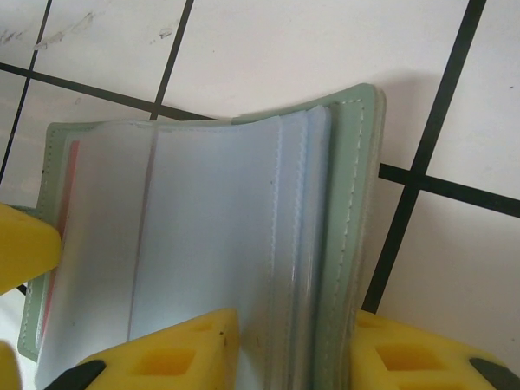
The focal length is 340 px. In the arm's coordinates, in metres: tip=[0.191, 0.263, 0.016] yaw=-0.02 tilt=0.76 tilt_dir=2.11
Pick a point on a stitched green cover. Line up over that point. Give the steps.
Stitched green cover: at (357, 107)
Spot straight below the gripper: (284, 324)
Gap right in the image ~ 0.022 m
Gap up in the image ~ 0.058 m
Image right, in the arm's axes = (cos(yaw), sin(yaw)) = (cos(-0.02), sin(-0.02)) = (1.000, -0.020)
Image up, in the arm's axes = (-sin(yaw), cos(yaw)) = (0.020, 1.000)
Move = gap right * image right + gap up * image up = 0.022 * (1.000, -0.020) + 0.058 * (0.020, 1.000) = (0.023, 0.058) m
Target = tip + move = (0.191, 0.263) + (0.023, 0.058) = (0.214, 0.321) m
Distance to move = sqrt(0.023**2 + 0.058**2) = 0.062 m
Lined up before the move (within 0.02 m)? 0.062 >= 0.02, so no
